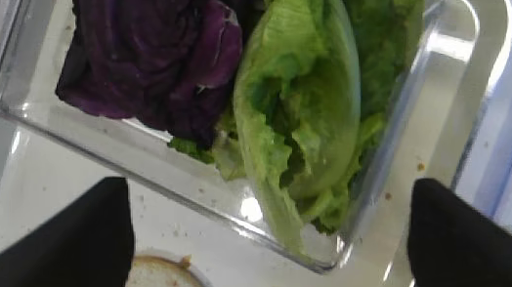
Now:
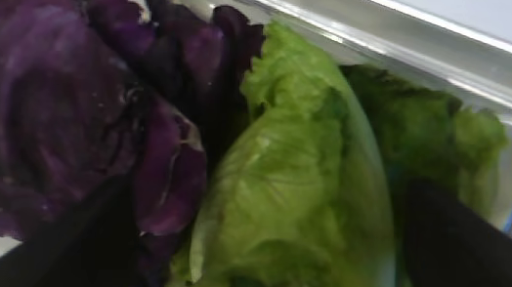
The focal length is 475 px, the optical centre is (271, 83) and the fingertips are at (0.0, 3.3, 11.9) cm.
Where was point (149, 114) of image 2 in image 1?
[204, 5]
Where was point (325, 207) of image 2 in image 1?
[316, 36]
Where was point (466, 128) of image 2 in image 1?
out of view
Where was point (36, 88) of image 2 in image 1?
out of view
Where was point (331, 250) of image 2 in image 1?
[320, 57]
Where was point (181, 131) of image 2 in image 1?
[224, 13]
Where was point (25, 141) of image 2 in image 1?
[123, 31]
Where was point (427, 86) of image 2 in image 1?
out of view
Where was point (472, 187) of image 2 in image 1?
[403, 29]
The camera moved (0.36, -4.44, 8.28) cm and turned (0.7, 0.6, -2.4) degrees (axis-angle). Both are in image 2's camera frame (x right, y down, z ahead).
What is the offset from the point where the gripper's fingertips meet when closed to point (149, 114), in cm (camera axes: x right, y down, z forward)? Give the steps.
Same point in image 1: (204, 5)
Lens distortion: small
With the camera's turn undone = (204, 5) rotated by (-0.7, -0.6, 2.4) degrees = (202, 8)
Parallax in y = 8 - 114 = -106 px
Pixels from centre = 8 - 83 = -75 px
Depth = (focal length * move down - pixels from centre * move ahead) / parallax = (475 * (-4.44) - (-75) * 8.28) / (-106) = (-2109 - (-621)) / (-106) = -1488 / (-106) = 14.0 cm
Right of the camera = (x - centre x) * depth / focal length = (149 - 271) * 14.0 / 475 = -3.6 cm
Down from the camera = (y - centre y) * depth / focal length = (114 - 83) * 14.0 / 475 = 0.9 cm
From the fingertips = (right, down, depth) - fingertips = (-3.6, 0.9, 14.0) - (0.0, 3.3, 11.9) = (-3.6, -2.4, 2.1) cm
Would closing now pinch that exact spot? no
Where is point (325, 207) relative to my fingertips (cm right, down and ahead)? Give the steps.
Same point in image 1: (316, 36)
Lens distortion: small
With the camera's turn undone = (316, 36) rotated by (-0.7, -0.6, 2.4) degrees = (313, 44)
Parallax in y = 44 - 207 = -163 px
Pixels from centre = 44 - 83 = -39 px
Depth = (focal length * move down - pixels from centre * move ahead) / parallax = (475 * (-4.44) - (-39) * 8.28) / (-163) = (-2109 - (-322.92)) / (-163) = -1786.08 / (-163) = 11.0 cm
Right of the camera = (x - centre x) * depth / focal length = (325 - 271) * 11.0 / 475 = 1.3 cm
Down from the camera = (y - centre y) * depth / focal length = (207 - 83) * 11.0 / 475 = 2.9 cm
From the fingertips = (right, down, depth) - fingertips = (1.3, 2.9, 11.0) - (0.0, 3.3, 11.9) = (1.3, -0.4, -0.9) cm
Would closing now pinch that exact spot? yes
